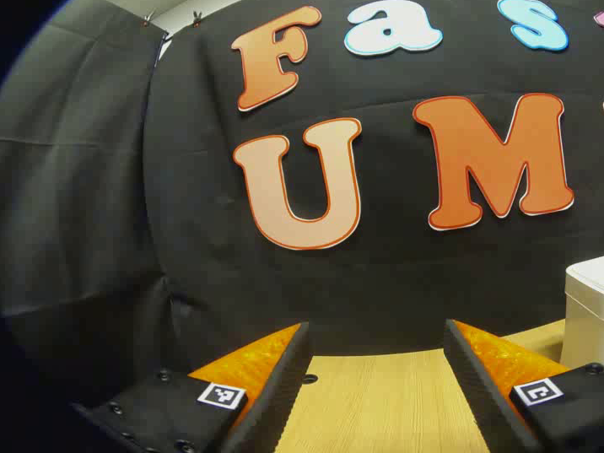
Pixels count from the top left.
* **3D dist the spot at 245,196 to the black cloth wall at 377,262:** 13 inches
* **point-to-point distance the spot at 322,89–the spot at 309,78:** 2 inches
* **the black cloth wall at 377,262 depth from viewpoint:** 20 inches
